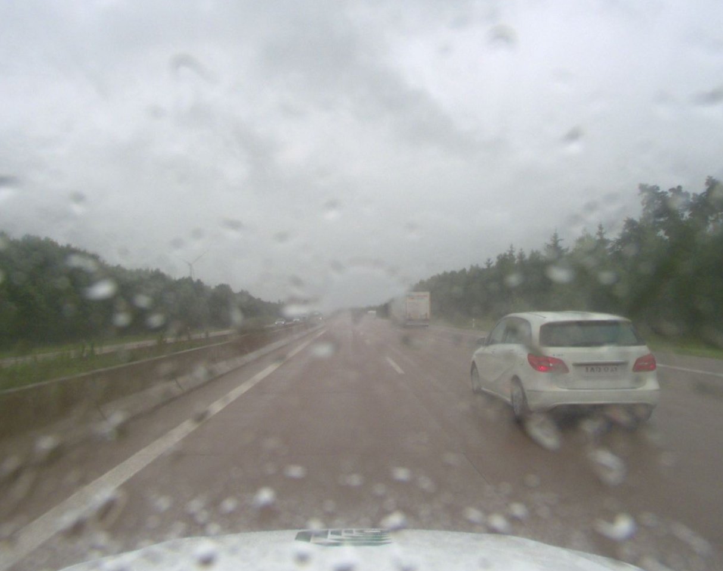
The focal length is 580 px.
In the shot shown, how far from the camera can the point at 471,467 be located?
5627mm

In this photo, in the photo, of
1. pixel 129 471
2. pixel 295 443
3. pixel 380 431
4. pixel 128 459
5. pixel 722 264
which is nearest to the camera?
pixel 129 471

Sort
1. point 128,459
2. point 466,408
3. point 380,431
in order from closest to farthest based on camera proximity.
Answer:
point 128,459
point 380,431
point 466,408

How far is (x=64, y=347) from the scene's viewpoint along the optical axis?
10965mm

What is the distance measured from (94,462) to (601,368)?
5.48 meters

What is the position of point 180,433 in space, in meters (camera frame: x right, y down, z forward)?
(-2.38, 1.90, 7.36)

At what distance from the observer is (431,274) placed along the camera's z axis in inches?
2373

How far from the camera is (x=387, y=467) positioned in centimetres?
571

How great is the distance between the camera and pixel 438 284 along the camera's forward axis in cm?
6006

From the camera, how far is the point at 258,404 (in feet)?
31.6

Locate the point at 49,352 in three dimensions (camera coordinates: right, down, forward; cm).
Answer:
(-564, 119, 1008)

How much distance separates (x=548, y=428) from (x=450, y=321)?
53.9 metres

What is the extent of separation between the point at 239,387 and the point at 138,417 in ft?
12.1

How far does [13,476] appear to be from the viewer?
5.29m

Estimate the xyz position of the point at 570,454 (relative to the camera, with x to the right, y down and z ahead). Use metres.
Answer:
(2.22, 1.80, 6.25)

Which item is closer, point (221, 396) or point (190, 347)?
point (221, 396)

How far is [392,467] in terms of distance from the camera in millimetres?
5710

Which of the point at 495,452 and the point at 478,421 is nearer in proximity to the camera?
the point at 495,452

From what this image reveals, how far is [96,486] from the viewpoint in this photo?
16.6 feet

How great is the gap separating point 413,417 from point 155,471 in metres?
3.96

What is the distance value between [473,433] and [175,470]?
3.64 metres

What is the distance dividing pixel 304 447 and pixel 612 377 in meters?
3.45

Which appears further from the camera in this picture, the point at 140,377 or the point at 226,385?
the point at 226,385
